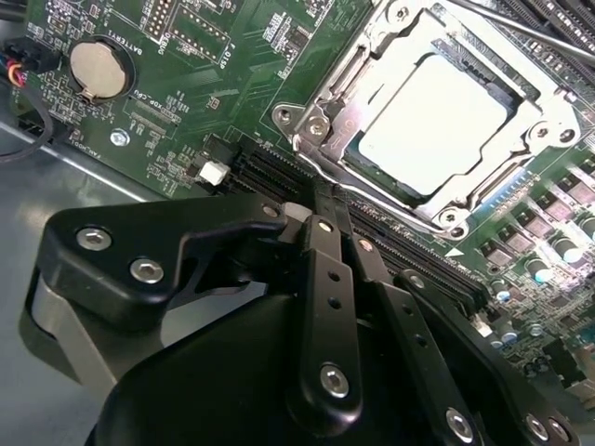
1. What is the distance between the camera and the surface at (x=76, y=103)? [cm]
The depth is 14.7 centimeters.
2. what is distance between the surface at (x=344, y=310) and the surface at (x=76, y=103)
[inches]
My estimate is 5.3 inches.
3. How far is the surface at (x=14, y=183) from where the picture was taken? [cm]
I'd say 13.9 centimeters.
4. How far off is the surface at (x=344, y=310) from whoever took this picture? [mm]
Around 82 millimeters.
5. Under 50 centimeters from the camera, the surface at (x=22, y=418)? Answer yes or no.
yes
